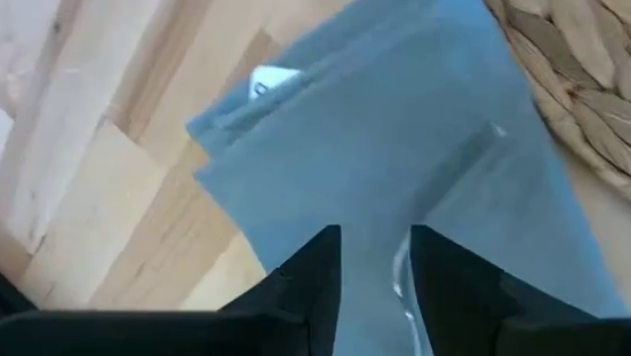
- What's the distance from my viewpoint to the spot at pixel column 373, row 213?
[A] 8 cm
[B] 4 cm
[C] 2 cm
[D] 15 cm
- [D]
- What's the distance from my viewpoint to the spot at pixel column 522, row 49?
[A] 9 cm
[B] 12 cm
- [B]
- What's the distance from my viewpoint to the spot at pixel column 364, row 79?
[A] 51 cm
[B] 8 cm
[C] 15 cm
[D] 27 cm
- [C]
